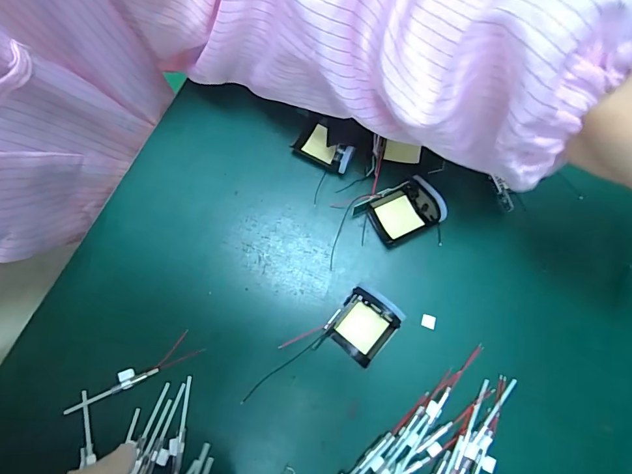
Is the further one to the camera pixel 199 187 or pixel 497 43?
pixel 199 187

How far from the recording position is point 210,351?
25.8cm

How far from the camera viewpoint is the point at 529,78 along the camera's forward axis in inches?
5.79

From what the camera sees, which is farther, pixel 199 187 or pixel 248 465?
pixel 199 187

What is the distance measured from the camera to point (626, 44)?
141 mm

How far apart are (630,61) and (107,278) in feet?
0.986

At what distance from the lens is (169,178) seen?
11.13 inches

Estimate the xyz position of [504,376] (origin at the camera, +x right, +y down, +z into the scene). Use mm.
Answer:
(120, 89, 251)

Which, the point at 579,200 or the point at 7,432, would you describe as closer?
the point at 7,432

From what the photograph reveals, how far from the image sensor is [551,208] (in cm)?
27.1

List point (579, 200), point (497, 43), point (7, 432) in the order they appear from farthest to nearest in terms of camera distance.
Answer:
point (579, 200), point (7, 432), point (497, 43)

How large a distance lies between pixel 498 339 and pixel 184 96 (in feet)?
0.911

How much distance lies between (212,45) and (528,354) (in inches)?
10.72

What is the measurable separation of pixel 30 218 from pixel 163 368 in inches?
4.67

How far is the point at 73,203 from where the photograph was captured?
0.856 feet

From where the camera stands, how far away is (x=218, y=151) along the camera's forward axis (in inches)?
11.31

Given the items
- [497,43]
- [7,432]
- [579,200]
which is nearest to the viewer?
[497,43]

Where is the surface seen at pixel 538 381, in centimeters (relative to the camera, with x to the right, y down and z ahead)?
(14.3, 9.3, 25.3)

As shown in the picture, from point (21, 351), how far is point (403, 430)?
247 mm

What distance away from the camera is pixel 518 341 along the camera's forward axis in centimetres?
26.0

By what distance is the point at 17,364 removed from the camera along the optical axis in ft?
0.823

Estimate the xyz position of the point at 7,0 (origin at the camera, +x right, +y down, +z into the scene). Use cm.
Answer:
(-13.8, -10.6, 17.7)
